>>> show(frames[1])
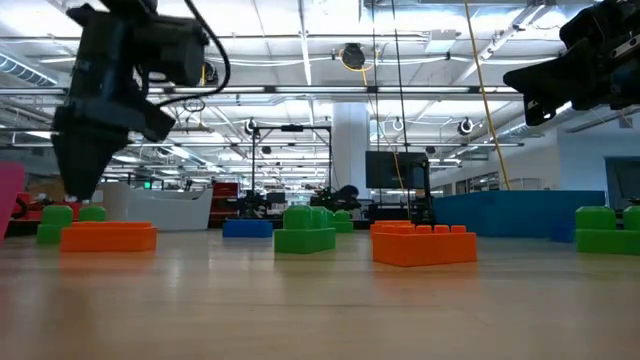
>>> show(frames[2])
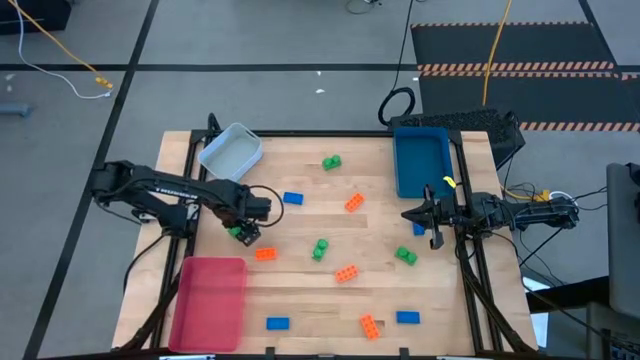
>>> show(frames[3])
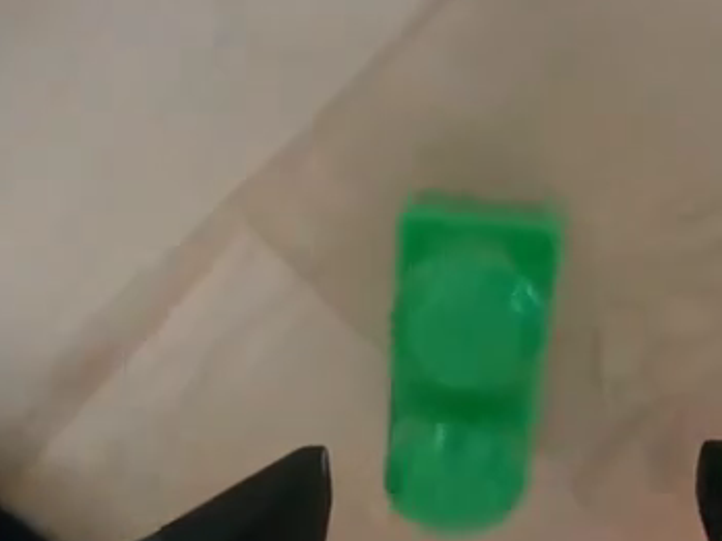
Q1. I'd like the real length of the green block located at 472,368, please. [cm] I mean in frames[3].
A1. 6.1 centimeters.

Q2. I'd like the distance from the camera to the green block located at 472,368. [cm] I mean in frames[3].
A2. 11.2 centimeters.

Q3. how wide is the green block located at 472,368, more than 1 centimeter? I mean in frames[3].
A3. Yep.

